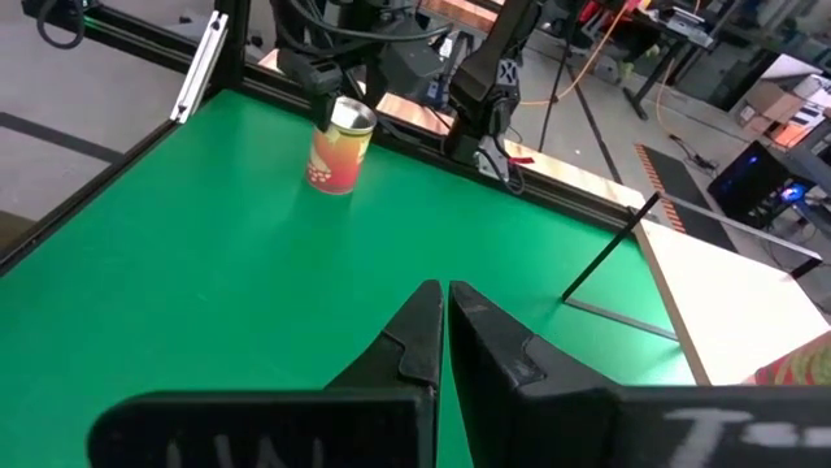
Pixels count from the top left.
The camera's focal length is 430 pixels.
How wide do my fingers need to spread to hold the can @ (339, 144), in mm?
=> 61
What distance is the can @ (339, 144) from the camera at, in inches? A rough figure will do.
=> 19
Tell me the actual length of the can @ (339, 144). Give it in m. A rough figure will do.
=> 0.11
